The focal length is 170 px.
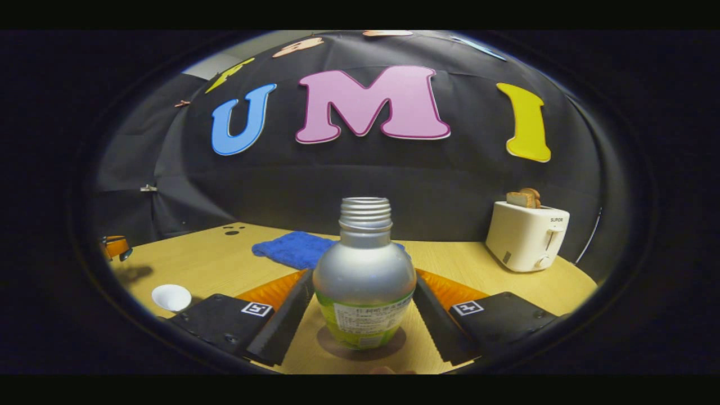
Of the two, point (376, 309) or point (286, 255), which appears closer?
point (376, 309)

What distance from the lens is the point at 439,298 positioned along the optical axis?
0.087 metres

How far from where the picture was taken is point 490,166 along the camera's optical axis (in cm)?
31.1

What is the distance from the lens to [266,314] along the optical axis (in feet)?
0.203

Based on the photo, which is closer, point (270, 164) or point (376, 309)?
point (376, 309)

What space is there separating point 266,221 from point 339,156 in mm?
341

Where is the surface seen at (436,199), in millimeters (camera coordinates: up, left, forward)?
(44, -184, 381)

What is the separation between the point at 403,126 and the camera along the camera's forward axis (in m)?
0.317

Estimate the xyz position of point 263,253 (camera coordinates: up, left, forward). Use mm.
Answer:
(-88, 202, 303)

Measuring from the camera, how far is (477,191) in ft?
1.144

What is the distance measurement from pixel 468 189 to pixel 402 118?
248 millimetres

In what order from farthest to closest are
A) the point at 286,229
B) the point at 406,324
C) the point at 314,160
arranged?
the point at 286,229, the point at 314,160, the point at 406,324

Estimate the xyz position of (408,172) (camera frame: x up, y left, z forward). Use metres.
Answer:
(0.112, -0.109, 0.364)

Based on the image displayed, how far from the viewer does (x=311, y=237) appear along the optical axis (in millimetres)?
413

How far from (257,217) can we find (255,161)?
216 millimetres

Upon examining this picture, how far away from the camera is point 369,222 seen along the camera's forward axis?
9.3cm

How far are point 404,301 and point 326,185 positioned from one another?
0.366m

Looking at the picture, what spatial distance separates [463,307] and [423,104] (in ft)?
1.369

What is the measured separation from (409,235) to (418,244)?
1.50 inches

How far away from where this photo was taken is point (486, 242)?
0.377 meters

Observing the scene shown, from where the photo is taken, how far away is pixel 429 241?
17.11 inches

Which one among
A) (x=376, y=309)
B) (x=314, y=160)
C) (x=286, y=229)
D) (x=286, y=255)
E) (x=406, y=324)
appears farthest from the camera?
(x=286, y=229)

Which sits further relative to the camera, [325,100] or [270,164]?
[270,164]
